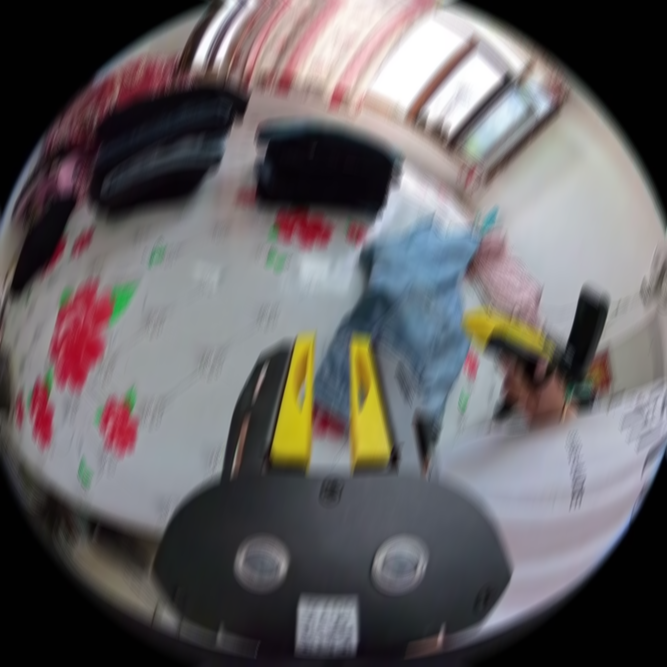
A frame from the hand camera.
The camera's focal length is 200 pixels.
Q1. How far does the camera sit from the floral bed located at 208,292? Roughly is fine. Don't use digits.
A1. thirty-eight centimetres

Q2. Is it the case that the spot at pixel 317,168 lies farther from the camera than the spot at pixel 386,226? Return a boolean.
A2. false

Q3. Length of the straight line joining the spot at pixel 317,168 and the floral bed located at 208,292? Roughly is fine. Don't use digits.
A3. forty-five centimetres

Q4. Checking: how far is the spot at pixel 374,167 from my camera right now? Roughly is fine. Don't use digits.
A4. forty-eight centimetres

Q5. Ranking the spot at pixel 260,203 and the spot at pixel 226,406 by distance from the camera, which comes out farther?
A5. the spot at pixel 260,203

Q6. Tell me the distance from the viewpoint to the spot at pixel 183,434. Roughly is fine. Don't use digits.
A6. twenty-seven centimetres

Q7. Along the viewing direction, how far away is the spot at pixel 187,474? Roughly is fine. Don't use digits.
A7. twenty-four centimetres

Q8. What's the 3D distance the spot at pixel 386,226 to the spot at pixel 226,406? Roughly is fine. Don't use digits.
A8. eighty-seven centimetres

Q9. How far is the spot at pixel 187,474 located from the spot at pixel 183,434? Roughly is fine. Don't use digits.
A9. eight centimetres

